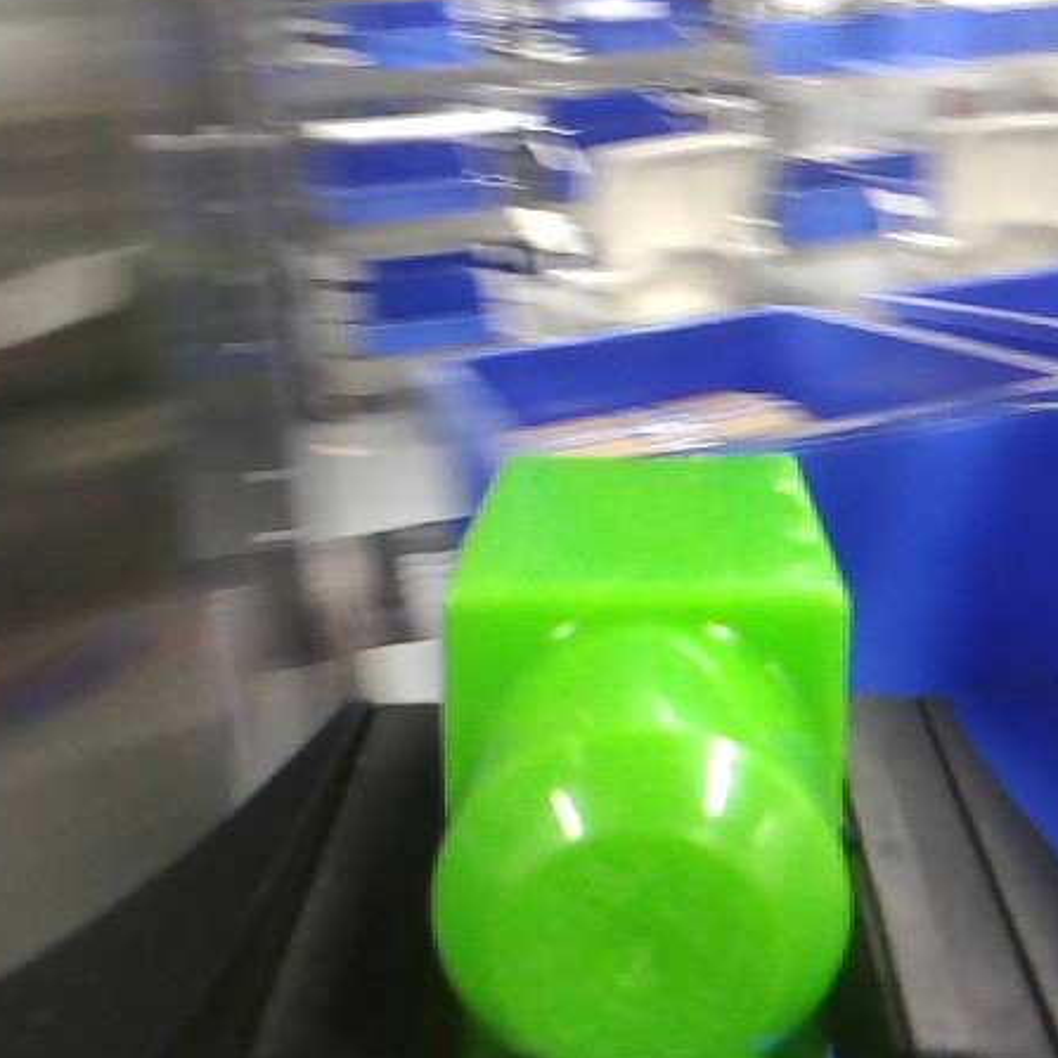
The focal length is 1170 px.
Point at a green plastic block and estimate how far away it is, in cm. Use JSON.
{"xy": [642, 898], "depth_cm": 7.7}
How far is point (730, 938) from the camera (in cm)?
7.8
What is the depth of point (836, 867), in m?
0.08
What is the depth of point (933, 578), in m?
0.65
